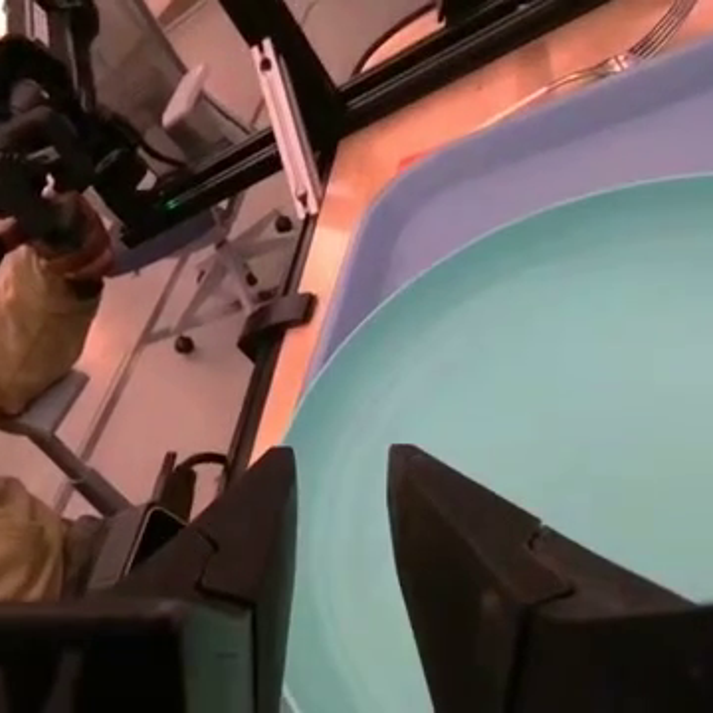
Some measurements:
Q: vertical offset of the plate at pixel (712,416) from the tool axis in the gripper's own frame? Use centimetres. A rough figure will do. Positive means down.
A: 4
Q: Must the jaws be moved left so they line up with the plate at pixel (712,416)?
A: no
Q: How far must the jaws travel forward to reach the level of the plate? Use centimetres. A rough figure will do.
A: 10
